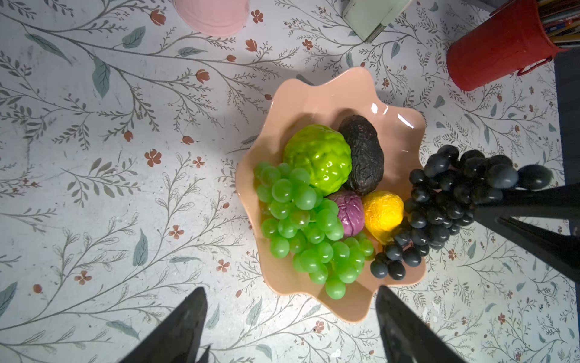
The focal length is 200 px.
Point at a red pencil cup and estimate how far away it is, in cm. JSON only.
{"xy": [508, 43], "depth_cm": 29.7}
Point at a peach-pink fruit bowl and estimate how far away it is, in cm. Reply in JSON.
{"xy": [304, 105], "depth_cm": 23.0}
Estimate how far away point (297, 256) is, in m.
0.190
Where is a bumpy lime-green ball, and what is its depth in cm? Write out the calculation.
Pixel: (317, 150)
Edge pixels: (295, 133), (347, 177)
Apparent size = √((347 − 295)² + (177 − 133)²) = 68 px
Real size ≈ 6.9 cm
Depth = focal length × real size ÷ apparent size = 200 × 6.9 ÷ 68 = 20.3 cm
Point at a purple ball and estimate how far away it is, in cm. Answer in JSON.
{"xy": [351, 209], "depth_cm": 22.0}
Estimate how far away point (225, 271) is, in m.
0.236
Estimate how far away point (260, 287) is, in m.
0.246
